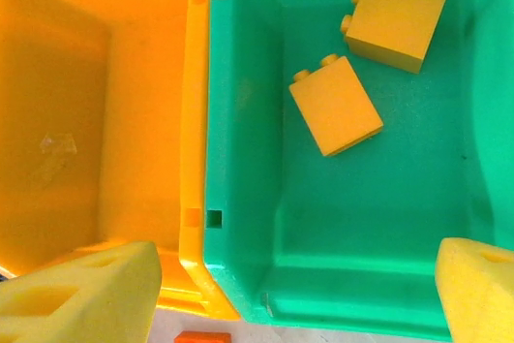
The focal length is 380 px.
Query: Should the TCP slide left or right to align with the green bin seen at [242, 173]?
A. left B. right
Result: A.
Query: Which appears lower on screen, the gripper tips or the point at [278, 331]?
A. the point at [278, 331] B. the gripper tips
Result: A.
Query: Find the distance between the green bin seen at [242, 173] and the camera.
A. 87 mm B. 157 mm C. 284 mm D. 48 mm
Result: B.
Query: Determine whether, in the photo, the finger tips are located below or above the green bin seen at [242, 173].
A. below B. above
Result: A.
